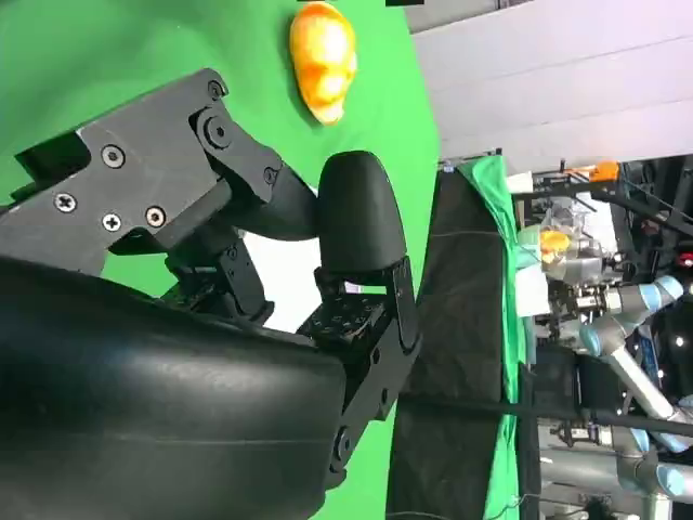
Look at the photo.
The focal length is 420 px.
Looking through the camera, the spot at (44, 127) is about 18.8cm away.
